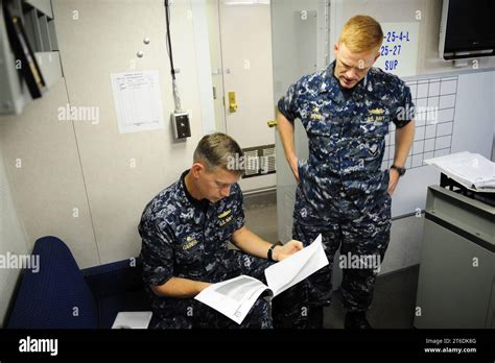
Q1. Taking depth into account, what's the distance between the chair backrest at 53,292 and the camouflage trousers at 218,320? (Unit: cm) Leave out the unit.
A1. 59.1

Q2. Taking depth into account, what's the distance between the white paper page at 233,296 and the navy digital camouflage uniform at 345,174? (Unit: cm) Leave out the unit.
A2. 66.9

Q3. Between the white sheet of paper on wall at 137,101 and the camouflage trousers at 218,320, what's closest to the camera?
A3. camouflage trousers

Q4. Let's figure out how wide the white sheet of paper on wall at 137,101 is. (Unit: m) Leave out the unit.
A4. 0.197

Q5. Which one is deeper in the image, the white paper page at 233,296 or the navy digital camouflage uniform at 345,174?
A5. navy digital camouflage uniform

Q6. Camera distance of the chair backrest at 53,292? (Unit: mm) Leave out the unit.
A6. 1783

